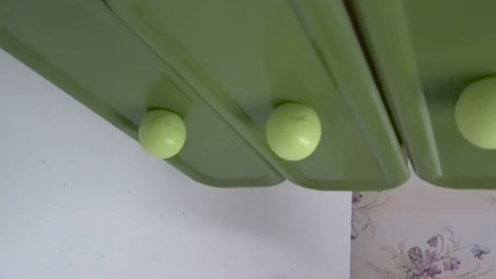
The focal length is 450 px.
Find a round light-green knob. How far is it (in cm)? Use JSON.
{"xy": [494, 105], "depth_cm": 14.7}
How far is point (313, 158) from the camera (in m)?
0.242
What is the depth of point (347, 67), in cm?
15.8
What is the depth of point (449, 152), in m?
0.200
